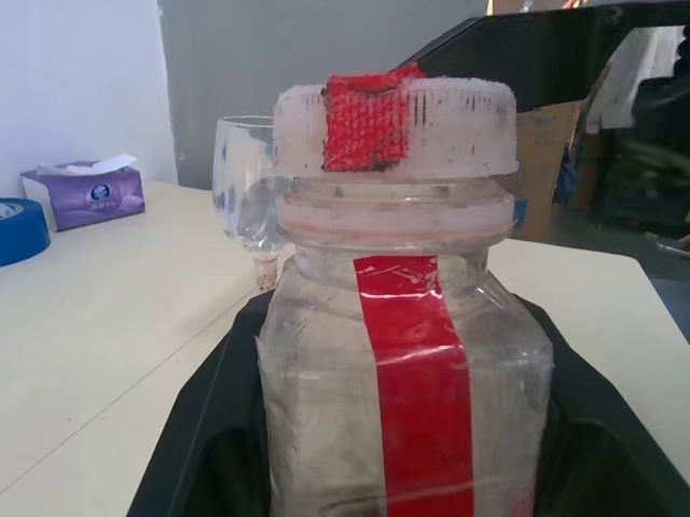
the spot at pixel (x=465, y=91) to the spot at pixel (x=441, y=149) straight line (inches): 0.4
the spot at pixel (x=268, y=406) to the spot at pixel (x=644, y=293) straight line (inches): 19.4
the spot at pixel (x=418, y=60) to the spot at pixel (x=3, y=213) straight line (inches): 21.8
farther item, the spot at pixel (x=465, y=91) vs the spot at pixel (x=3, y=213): spot at pixel (x=3, y=213)
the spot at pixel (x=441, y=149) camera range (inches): 2.4
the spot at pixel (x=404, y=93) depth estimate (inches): 2.3
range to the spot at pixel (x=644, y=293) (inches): 17.2
